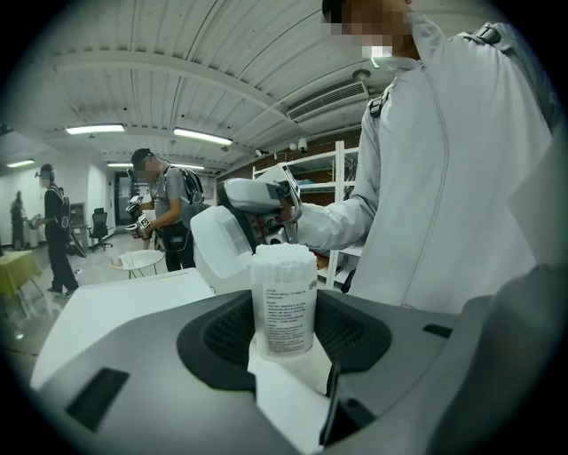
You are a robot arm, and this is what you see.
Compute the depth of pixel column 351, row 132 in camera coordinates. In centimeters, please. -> 210.1 centimeters.
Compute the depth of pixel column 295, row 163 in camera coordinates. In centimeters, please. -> 232.7 centimeters.
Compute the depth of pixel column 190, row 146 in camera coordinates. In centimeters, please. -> 344.5 centimeters.
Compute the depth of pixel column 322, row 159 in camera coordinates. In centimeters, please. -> 200.8 centimeters.
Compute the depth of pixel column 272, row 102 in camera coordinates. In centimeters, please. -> 187.8 centimeters.
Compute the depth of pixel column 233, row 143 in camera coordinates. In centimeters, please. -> 368.1 centimeters.
